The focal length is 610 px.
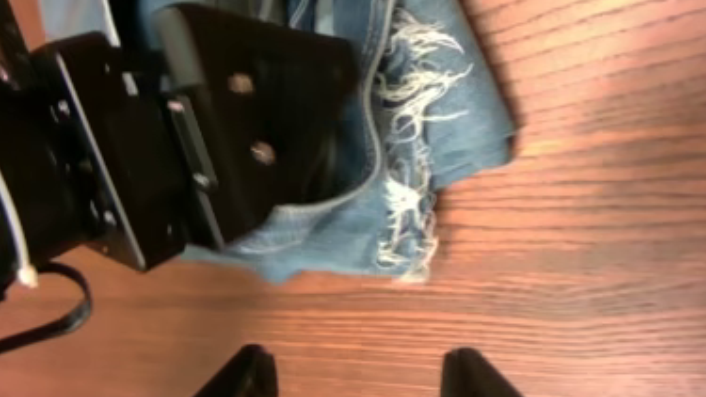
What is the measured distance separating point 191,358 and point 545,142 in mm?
286

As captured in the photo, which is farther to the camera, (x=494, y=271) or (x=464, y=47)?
(x=494, y=271)

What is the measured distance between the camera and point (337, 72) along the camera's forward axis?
0.21 metres

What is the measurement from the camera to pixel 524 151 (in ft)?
0.96

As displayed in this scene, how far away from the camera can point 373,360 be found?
365 mm

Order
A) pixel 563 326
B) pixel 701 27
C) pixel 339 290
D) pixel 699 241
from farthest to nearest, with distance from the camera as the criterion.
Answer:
pixel 339 290
pixel 563 326
pixel 699 241
pixel 701 27

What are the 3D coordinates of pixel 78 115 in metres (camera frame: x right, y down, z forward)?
(-0.073, -0.022, 0.160)

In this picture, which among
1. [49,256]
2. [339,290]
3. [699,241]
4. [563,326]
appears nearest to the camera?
[49,256]

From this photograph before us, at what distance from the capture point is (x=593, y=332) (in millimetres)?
302

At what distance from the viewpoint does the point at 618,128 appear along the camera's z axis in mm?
272

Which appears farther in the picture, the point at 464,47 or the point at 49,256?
the point at 464,47

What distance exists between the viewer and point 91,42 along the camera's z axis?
160 mm

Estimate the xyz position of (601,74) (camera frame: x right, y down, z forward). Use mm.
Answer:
(112, -56, 269)

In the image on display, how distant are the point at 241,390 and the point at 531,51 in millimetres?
242

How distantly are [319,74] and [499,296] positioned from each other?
0.566ft

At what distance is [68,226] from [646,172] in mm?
235

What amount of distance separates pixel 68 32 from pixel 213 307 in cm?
20.1

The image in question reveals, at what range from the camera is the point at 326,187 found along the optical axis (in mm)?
297

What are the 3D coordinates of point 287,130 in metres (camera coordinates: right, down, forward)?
(-0.020, -0.021, 0.190)

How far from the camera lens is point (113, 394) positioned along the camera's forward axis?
0.48 metres

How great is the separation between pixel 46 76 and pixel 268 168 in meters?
0.07

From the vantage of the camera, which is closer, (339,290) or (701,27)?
(701,27)

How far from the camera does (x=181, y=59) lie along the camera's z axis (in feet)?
0.53
